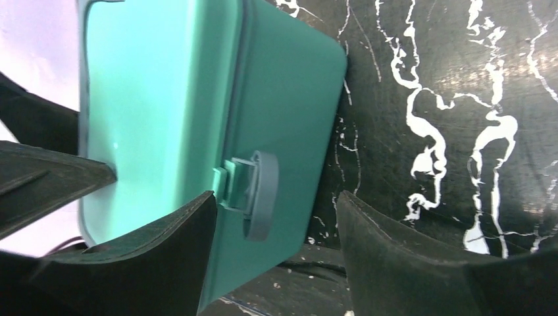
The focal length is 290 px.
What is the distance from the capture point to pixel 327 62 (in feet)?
0.69

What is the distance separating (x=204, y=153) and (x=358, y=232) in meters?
0.08

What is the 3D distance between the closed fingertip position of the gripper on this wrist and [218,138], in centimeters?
4.3

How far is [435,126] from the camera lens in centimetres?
20.2

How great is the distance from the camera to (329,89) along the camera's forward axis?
221 mm

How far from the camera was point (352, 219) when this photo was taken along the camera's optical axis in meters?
0.12

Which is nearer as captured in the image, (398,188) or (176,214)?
(176,214)

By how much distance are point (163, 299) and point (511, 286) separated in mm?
82

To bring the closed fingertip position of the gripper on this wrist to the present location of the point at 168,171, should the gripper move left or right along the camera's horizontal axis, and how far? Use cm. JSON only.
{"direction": "left", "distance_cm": 5.5}

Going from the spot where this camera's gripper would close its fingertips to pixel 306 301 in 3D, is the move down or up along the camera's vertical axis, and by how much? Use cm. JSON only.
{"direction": "down", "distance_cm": 12.4}

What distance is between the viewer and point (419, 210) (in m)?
0.21

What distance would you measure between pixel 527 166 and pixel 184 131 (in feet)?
0.66

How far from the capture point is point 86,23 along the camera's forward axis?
202 millimetres

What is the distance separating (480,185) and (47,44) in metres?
0.83

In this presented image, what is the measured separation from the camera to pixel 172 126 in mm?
139

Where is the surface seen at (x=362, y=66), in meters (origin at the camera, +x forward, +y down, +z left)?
(0.233, -0.077, -0.068)

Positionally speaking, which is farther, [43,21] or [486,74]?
[43,21]

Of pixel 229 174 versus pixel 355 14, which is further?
pixel 355 14

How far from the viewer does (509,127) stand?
6.91 inches

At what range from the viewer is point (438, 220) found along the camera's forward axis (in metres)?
0.20

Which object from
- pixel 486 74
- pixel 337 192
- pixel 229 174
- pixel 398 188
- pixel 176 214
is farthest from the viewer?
pixel 337 192

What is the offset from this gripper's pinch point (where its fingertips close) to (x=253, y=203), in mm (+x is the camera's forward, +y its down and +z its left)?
(4, 4, 12)

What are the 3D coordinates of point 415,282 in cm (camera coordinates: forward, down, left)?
(6.4, 2.7, -3.1)

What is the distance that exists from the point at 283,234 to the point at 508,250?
15.8cm

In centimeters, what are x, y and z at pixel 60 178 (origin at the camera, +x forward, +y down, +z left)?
(17.4, 1.1, 13.5)

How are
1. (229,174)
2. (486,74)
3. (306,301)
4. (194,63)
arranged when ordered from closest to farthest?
(194,63) → (229,174) → (486,74) → (306,301)

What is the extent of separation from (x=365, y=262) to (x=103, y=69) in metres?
0.20
